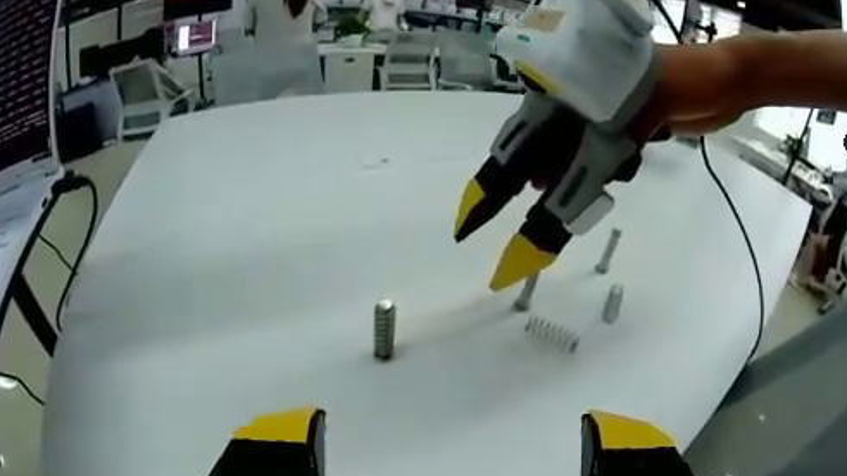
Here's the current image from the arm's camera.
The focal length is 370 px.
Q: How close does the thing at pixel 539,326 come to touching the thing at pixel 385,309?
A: 12.5 centimeters
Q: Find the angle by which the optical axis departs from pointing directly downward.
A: 57 deg
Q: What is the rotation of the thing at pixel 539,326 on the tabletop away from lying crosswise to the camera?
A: 35 deg
